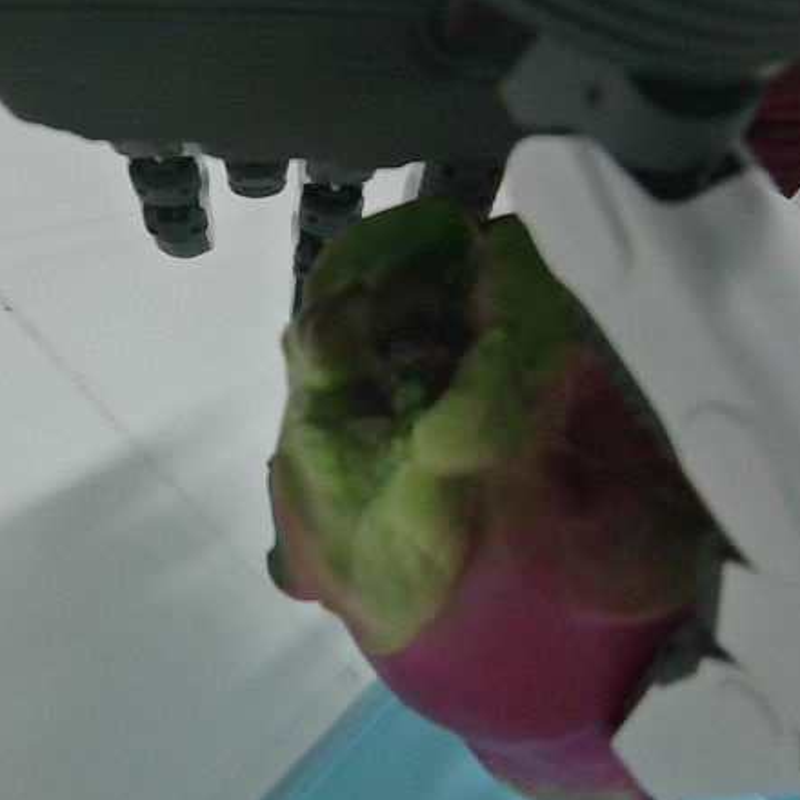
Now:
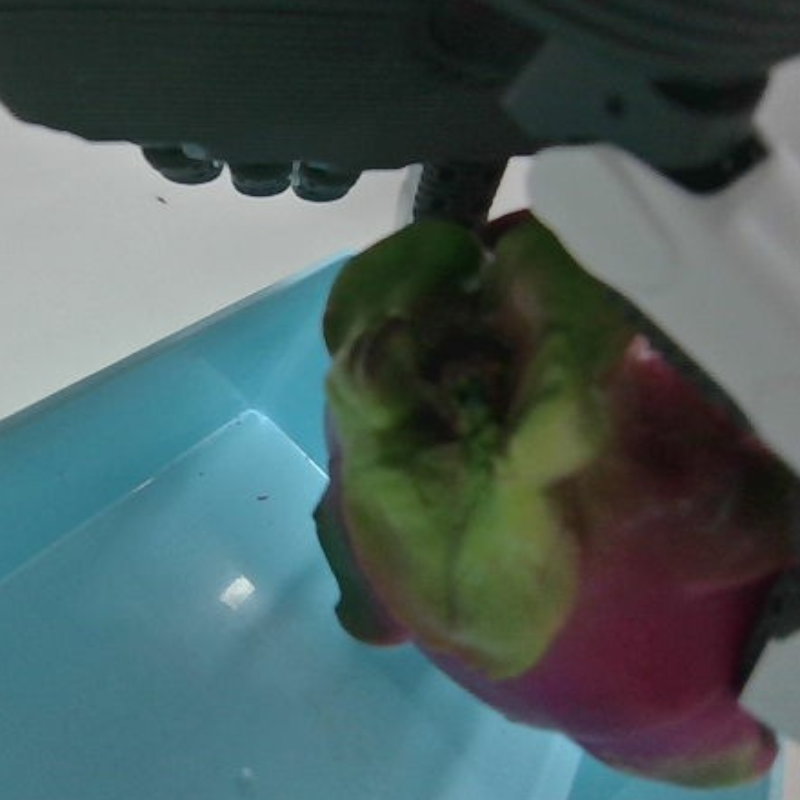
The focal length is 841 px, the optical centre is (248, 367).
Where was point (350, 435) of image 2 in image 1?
moved
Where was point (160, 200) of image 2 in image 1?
hidden
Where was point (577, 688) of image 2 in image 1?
on the gripper
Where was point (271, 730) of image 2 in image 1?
out of view
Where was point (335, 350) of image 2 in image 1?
moved
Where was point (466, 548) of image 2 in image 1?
moved
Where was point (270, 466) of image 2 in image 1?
hidden
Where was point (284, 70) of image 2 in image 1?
on the gripper
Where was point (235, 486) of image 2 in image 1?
hidden
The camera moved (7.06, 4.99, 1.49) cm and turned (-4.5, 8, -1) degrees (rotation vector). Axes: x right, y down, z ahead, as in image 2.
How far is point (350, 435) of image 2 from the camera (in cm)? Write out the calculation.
In image 1: it moved, so can't triangulate
Estimated depth ~ 12.1 cm
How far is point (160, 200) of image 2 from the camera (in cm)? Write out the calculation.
In image 1: hidden, so can't triangulate
Estimated depth ~ 51.9 cm
